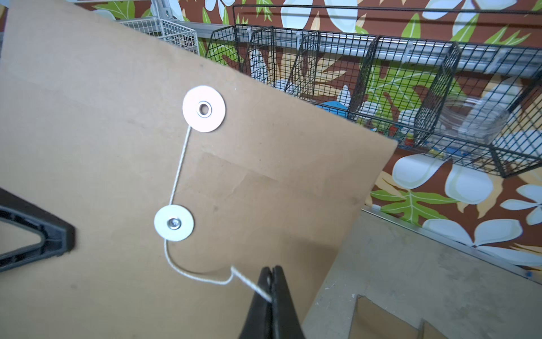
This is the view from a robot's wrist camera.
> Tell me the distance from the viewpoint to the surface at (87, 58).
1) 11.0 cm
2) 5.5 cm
1
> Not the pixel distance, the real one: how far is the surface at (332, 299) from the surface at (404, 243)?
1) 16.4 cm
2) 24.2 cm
2
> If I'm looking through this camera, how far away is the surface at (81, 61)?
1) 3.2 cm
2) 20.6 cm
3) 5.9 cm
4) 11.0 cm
4
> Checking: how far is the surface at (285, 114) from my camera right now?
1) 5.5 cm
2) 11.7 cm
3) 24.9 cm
2
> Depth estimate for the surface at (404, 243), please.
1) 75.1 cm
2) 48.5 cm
2
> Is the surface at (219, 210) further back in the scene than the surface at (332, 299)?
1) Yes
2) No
2
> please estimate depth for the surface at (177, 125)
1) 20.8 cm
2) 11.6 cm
2
